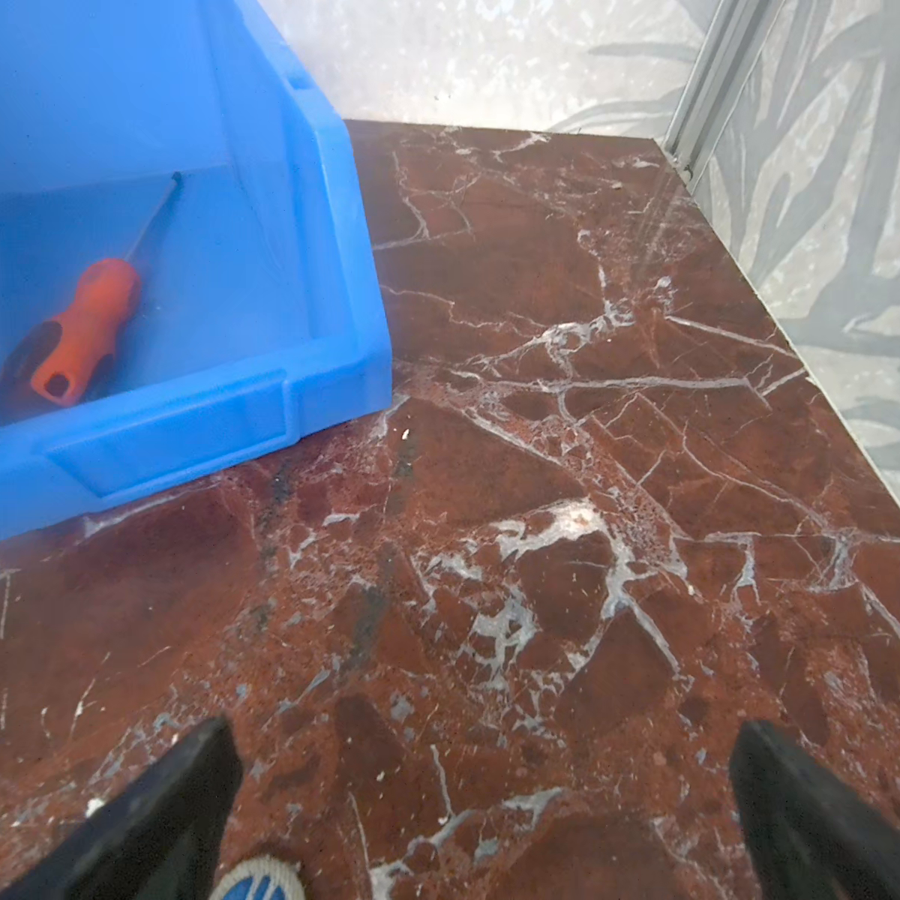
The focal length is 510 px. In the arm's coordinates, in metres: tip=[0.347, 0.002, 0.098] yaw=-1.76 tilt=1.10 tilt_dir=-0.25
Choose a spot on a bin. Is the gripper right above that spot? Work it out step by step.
Bin: at (339, 258)
Going straight down, the gripper lands at: (440, 789)
Gap right in the image ~ -0.046 m
Gap up in the image ~ 0.139 m
Image right, in the arm's axes = (cos(yaw), sin(yaw)) = (cos(-1.76), sin(-1.76)) = (-0.188, -0.982)
Image up, in the arm's axes = (-sin(yaw), cos(yaw)) = (0.982, -0.188)
Move = gap right * image right + gap up * image up = -0.046 * (-0.188, -0.982) + 0.139 * (0.982, -0.188) = (0.145, 0.019) m
New position = tip + move = (0.347, 0.002) + (0.145, 0.019) = (0.492, 0.021) m
Distance to move = sqrt(0.145**2 + 0.019**2) = 0.146 m
Lined up (within 0.02 m)? 0.146 >= 0.02, so no
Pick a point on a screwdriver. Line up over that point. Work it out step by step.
Screwdriver: at (82, 334)
Going straight down, the gripper lands at: (440, 789)
Gap right in the image ~ -0.151 m
Gap up in the image ~ 0.141 m
Image right, in the arm's axes = (cos(yaw), sin(yaw)) = (cos(-1.76), sin(-1.76)) = (-0.188, -0.982)
Image up, in the arm's axes = (-sin(yaw), cos(yaw)) = (0.982, -0.188)
Move = gap right * image right + gap up * image up = -0.151 * (-0.188, -0.982) + 0.141 * (0.982, -0.188) = (0.167, 0.122) m
New position = tip + move = (0.347, 0.002) + (0.167, 0.122) = (0.514, 0.124) m
Distance to move = sqrt(0.167**2 + 0.122**2) = 0.207 m
Lined up before moving (within 0.02 m)? 0.207 >= 0.02, so no
